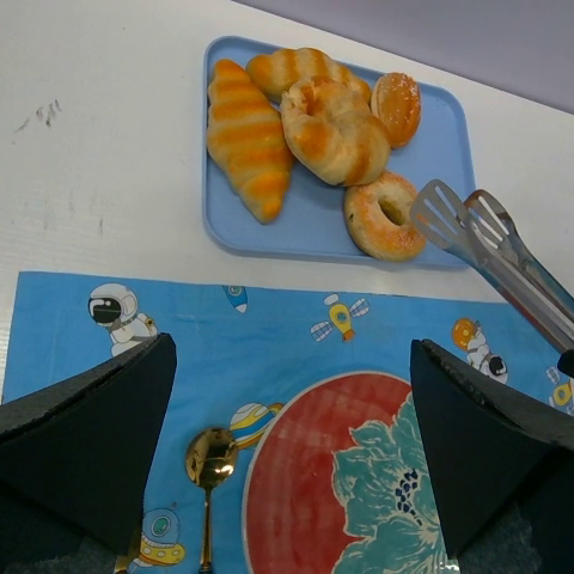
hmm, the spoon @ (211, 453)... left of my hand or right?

left

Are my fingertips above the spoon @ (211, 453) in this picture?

Yes.

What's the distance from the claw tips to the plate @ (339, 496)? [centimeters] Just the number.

28.8

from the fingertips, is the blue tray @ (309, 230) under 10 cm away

No.

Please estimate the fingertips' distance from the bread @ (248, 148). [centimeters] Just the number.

28.8

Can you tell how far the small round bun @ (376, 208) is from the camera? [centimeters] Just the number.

44.1

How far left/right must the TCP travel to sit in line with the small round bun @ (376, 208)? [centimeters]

right 6.5

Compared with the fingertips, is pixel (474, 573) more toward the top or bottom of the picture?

Bottom.

